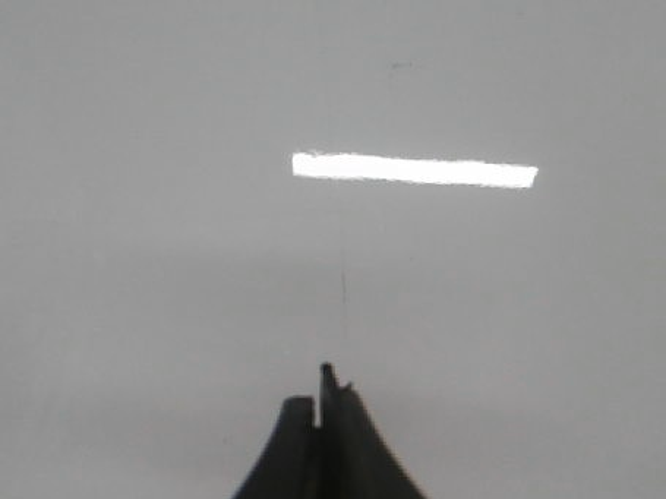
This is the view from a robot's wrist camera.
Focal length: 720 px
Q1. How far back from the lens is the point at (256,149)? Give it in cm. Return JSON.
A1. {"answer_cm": 31.4}

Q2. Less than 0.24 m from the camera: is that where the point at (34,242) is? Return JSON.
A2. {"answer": false}

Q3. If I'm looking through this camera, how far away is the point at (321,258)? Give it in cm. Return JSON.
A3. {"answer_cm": 31.4}

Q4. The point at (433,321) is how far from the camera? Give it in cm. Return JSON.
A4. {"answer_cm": 31.3}

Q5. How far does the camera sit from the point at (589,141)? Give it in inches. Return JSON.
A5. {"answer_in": 12.2}

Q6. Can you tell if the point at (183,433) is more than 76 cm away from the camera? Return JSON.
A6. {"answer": false}

